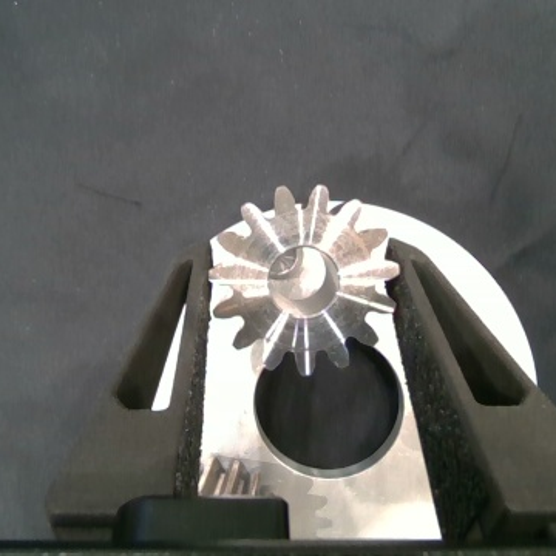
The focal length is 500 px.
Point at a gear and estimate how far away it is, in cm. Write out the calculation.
Pixel: (308, 271)
Edges: (291, 351), (321, 186)
Apparent size = √((321 − 291)² + (351 − 186)²) = 168 px
Real size ≈ 3.7 cm
Depth = focal length × real size ÷ apparent size = 500 × 3.7 ÷ 168 = 11.0 cm
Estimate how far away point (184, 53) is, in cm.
17.9
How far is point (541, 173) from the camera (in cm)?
17.0
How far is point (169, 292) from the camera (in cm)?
10.1
